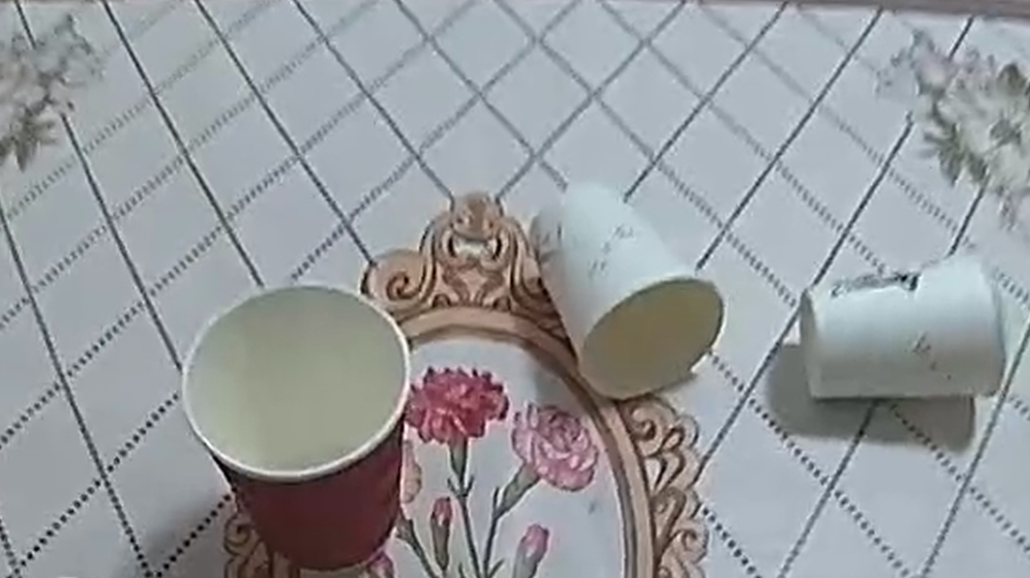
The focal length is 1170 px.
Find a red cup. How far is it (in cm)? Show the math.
Pixel: (300, 379)
Opposite edges: (192, 428), (403, 428)
Span in pixels = 403 - 192 = 211 px
True span: about 7.8 cm
Depth = focal length * true span / span in pixels = 1170 * 7.8 / 211 = 43.3 cm
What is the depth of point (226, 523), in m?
0.48
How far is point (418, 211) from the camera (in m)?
0.60
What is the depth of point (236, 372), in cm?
41.7
